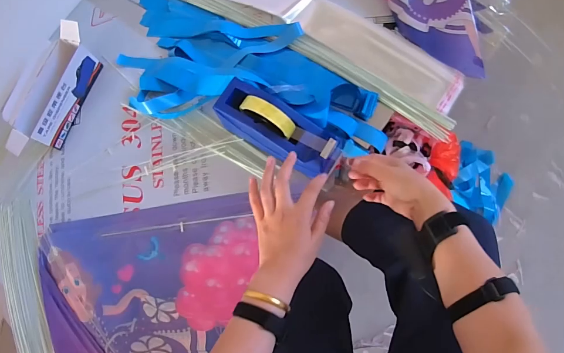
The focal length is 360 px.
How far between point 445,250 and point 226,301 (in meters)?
0.367

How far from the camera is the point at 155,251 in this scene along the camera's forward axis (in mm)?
611

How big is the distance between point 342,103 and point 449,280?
14.40 inches

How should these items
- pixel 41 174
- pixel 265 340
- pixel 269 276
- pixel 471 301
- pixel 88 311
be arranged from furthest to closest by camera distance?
pixel 41 174 > pixel 88 311 > pixel 269 276 > pixel 265 340 > pixel 471 301

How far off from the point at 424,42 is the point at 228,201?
1.567 ft

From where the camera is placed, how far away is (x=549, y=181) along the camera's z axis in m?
0.973

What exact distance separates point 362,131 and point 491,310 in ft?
1.236

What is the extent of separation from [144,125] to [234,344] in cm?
45.9

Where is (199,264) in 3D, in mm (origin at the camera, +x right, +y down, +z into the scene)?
(-144, 149, 600)

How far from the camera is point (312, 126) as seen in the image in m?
0.560

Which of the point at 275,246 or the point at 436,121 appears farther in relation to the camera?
the point at 436,121

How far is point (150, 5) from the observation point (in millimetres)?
740

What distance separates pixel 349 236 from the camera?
62.1 cm

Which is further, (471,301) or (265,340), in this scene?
(265,340)

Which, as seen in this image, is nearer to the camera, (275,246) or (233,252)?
(275,246)

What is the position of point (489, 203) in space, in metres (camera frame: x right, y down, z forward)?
(0.642, 0.078, 0.990)

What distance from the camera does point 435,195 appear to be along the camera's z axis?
1.361 ft

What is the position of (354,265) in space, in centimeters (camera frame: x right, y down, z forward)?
(21.6, 26.7, 104.8)

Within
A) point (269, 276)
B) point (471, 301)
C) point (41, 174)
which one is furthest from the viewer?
point (41, 174)

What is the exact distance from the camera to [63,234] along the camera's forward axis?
631mm

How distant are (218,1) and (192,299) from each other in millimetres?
597

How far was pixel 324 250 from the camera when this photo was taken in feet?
3.620

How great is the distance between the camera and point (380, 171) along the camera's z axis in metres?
0.472
